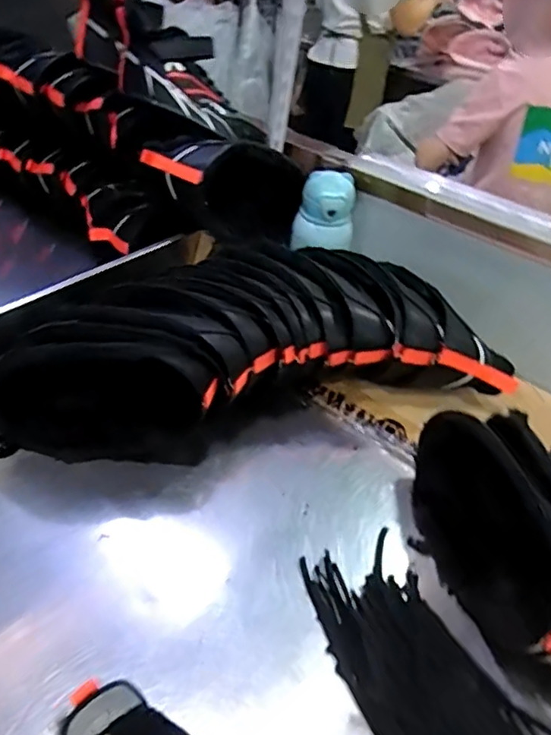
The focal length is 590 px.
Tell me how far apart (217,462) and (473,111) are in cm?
114.0

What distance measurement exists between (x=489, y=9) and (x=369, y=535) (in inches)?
100.68

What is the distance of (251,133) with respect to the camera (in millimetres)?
764

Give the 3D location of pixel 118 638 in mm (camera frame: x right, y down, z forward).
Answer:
(-120, 207, 448)

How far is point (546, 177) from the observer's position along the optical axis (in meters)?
1.320

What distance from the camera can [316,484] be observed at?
0.581 metres

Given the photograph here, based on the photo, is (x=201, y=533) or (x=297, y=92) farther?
(x=297, y=92)

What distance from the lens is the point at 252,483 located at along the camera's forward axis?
567 mm

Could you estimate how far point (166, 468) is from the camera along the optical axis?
0.563m

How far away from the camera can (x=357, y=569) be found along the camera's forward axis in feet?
1.667

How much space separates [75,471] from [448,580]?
1.157 ft

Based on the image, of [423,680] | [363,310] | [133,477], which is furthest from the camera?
[363,310]

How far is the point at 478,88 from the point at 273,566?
1.230 metres

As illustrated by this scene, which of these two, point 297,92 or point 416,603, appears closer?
point 416,603

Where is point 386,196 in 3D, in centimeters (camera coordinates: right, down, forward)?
(14.5, -22.4, 77.1)

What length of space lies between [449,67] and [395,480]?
209.7 centimetres

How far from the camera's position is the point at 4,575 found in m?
0.474

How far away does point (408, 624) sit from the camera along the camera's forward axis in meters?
0.476

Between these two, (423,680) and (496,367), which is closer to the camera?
(423,680)

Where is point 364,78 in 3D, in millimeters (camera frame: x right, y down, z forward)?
(297, -964, 1955)

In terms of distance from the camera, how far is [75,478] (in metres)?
0.550

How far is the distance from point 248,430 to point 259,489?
78mm

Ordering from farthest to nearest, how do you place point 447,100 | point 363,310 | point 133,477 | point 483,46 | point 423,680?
point 483,46 > point 447,100 > point 363,310 > point 133,477 > point 423,680
